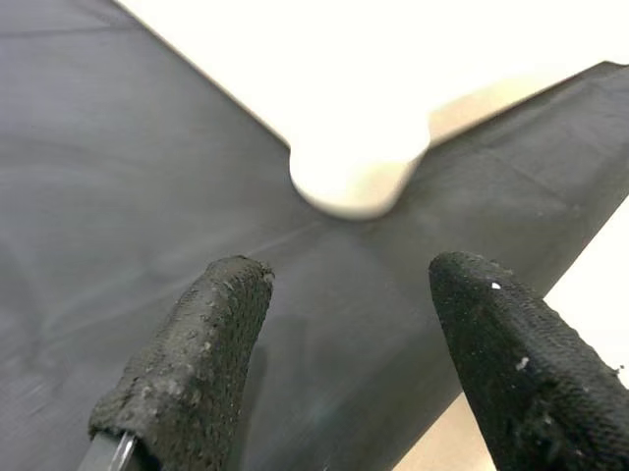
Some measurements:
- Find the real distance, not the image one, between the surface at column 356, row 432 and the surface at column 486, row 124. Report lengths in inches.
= 10.1
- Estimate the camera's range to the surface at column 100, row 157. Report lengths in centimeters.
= 18.0
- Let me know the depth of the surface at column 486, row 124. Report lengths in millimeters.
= 303
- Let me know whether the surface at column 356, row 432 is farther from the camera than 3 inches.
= Yes.
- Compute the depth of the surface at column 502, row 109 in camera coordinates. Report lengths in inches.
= 12.7
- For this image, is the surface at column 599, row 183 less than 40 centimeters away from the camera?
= Yes.
